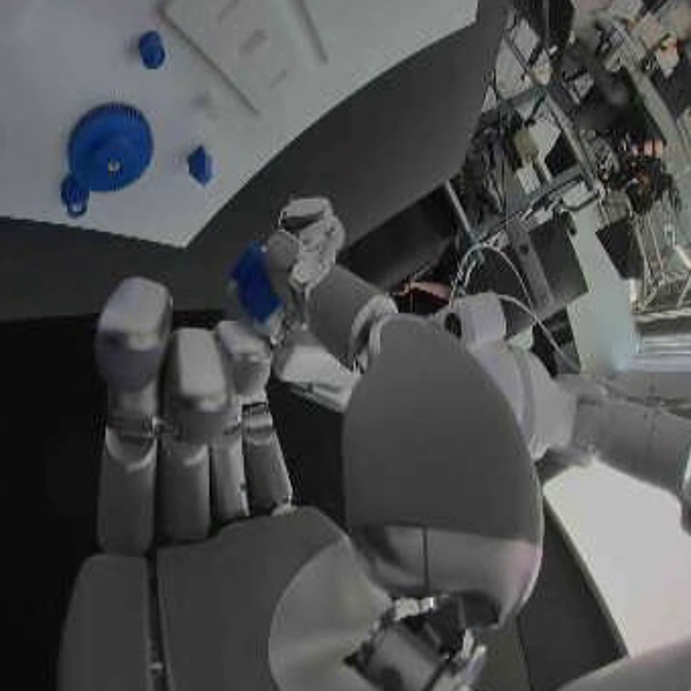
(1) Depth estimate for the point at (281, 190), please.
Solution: 12.6 inches.
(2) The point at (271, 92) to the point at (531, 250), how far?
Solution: 49.9 inches.
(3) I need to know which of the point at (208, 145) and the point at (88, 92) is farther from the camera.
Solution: The point at (208, 145).
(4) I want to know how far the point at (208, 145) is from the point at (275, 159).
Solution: 3.4 inches.
